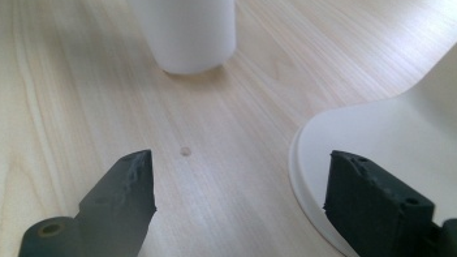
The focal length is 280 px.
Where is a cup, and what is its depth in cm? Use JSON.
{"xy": [186, 22], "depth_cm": 16.8}
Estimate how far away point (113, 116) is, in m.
0.163
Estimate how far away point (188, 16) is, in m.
0.165
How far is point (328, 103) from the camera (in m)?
0.198
